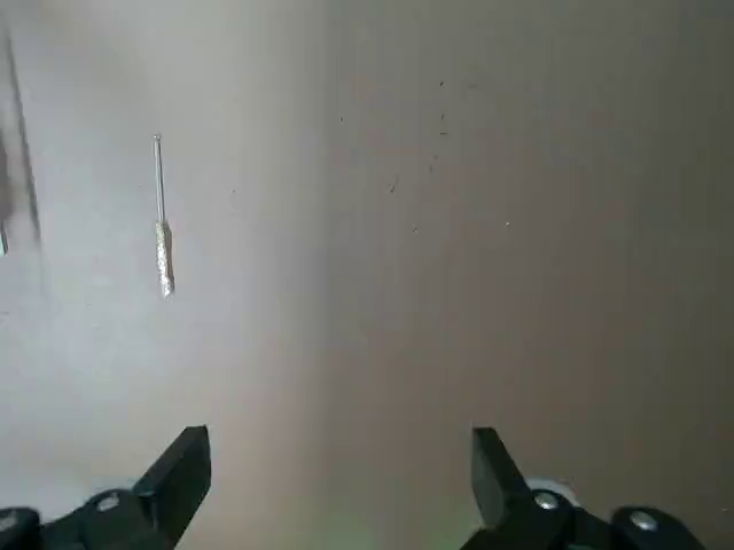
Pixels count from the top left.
the spot at (17, 260) to the test tube brush @ (163, 246) dist: 19.1 centimetres
depth at the test tube brush @ (163, 246): 55.5 centimetres
proximity winner the spot at (643, 143) vs the spot at (639, 499): The spot at (643, 143)
